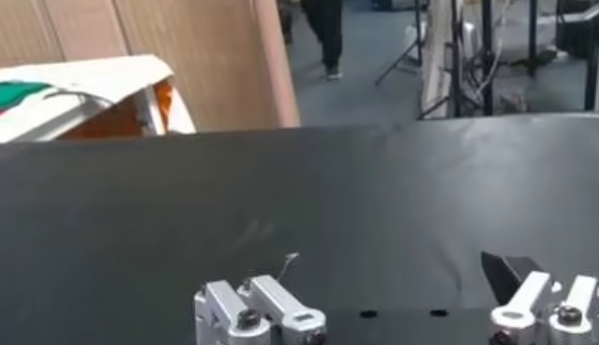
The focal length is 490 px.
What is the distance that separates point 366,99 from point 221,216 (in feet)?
9.308

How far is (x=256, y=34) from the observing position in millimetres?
2023

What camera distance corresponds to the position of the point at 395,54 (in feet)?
13.530

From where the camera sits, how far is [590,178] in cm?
43.1

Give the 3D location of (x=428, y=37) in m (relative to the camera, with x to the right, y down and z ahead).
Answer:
(0.745, -0.778, 2.713)

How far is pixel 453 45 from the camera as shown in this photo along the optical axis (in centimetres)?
215.0

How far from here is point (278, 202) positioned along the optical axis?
50.4cm

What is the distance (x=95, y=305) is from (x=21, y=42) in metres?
2.152

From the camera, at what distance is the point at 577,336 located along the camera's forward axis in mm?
130

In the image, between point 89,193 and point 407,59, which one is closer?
point 89,193

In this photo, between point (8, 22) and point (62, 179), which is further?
point (8, 22)

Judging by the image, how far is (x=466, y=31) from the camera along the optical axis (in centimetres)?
224.7

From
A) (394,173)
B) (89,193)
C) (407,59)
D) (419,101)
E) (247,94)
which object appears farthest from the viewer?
(407,59)

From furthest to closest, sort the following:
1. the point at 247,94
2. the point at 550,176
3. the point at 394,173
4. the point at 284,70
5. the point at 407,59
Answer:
the point at 407,59 > the point at 247,94 > the point at 284,70 > the point at 394,173 > the point at 550,176

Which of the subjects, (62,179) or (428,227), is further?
(62,179)

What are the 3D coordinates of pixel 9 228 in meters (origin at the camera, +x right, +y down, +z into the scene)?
(-0.301, 0.058, 0.560)

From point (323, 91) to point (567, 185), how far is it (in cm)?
318.1

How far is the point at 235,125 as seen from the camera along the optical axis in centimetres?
215.4

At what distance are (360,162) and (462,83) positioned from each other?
1908mm

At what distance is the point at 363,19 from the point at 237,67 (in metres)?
3.978

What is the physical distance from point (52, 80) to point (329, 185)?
0.865 m

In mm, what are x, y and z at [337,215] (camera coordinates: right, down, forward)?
(38, 40, 461)

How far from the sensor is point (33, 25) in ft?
7.166
